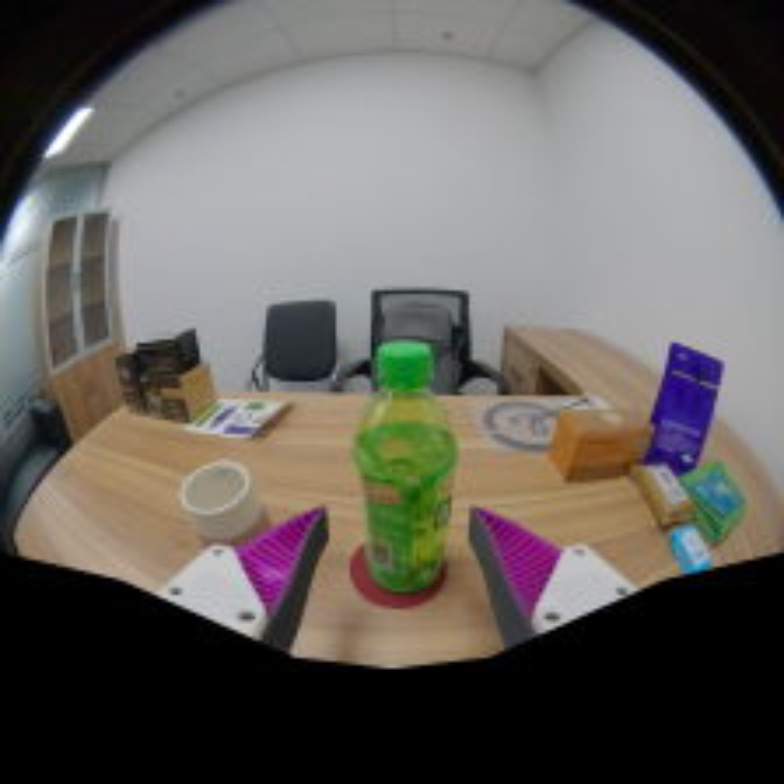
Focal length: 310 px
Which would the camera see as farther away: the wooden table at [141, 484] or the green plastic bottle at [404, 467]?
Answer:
the wooden table
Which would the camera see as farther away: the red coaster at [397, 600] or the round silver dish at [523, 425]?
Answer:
the round silver dish
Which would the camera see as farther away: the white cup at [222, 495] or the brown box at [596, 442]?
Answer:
the brown box
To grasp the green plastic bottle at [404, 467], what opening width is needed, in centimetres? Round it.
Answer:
5 centimetres
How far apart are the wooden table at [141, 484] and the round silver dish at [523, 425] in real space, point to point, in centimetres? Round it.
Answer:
63 centimetres
